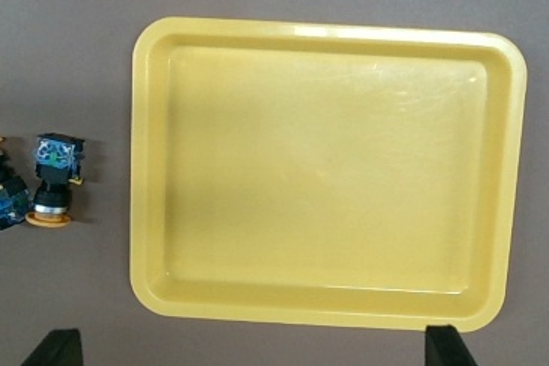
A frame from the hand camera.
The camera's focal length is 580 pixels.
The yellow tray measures 33.0 cm across.
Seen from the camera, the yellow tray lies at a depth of 52.7 cm.
